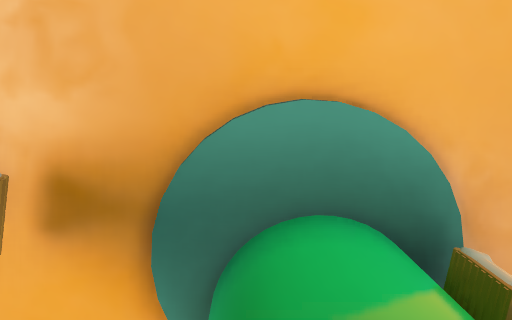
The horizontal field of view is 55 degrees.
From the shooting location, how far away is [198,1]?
0.663ft

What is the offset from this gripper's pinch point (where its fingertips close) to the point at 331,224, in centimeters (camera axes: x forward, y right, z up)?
(-0.4, 4.0, 1.0)

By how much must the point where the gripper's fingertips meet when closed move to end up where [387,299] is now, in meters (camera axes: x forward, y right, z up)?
(-0.073, 0.043, 0.001)

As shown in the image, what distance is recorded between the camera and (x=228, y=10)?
8.00 inches

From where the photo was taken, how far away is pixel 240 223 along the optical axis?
20.9 centimetres

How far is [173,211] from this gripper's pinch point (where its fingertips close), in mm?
31

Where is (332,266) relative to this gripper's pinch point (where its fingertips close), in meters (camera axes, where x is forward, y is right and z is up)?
(-0.049, 0.033, 0.004)

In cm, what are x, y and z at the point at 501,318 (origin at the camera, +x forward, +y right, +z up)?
(16.1, 8.1, -5.2)

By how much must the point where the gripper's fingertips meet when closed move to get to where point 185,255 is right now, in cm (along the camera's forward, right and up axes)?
(1.4, -2.0, -0.5)

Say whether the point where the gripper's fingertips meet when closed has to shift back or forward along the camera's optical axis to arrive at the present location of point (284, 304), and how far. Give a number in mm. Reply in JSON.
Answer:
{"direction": "back", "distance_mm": 64}

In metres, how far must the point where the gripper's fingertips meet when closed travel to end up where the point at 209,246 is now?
0.017

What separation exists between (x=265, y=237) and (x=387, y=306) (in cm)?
8.2

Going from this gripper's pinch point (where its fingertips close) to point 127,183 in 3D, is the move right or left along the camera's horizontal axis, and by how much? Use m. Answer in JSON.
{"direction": "left", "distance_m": 0.046}

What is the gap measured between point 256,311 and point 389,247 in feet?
0.210

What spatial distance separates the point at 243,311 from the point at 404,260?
2.36 inches

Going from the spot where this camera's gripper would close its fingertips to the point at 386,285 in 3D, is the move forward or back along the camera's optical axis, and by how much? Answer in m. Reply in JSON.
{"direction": "back", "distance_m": 0.063}

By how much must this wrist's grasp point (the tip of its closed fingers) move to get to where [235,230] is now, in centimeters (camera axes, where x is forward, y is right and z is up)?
(1.3, 0.1, 0.6)

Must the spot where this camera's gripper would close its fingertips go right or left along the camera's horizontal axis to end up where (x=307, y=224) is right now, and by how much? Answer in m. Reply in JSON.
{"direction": "right", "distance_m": 0.030}

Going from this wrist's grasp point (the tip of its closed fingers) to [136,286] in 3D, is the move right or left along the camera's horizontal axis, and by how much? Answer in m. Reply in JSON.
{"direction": "left", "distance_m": 0.044}

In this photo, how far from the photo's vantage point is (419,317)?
115mm
